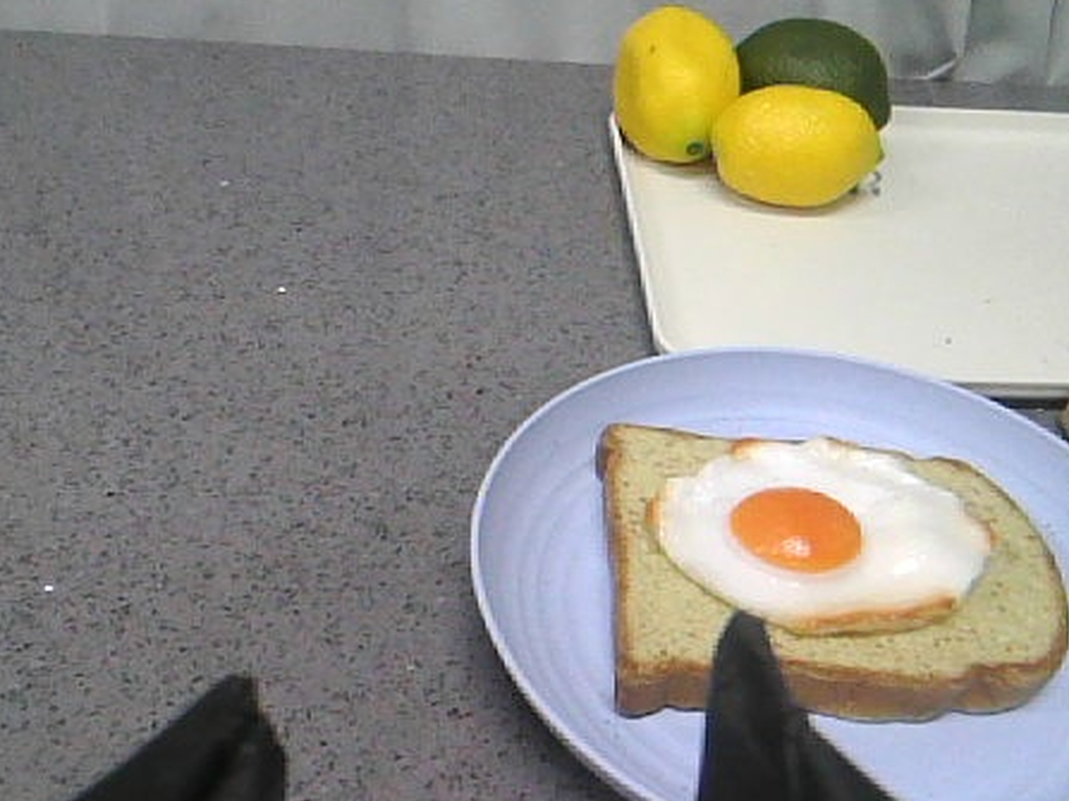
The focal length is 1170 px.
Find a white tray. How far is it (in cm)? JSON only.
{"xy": [1015, 257], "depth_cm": 57.2}
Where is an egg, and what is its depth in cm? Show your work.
Location: (816, 536)
Edges: (656, 535), (991, 535)
Size in the image = 991 - 656 = 335 px
Actual size ~ 10.5 cm
Depth = focal length * actual size / size in the image = 1170 * 10.5 / 335 = 36.7 cm
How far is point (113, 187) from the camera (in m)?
0.579
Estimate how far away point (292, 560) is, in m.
0.394
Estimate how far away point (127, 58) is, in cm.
69.8
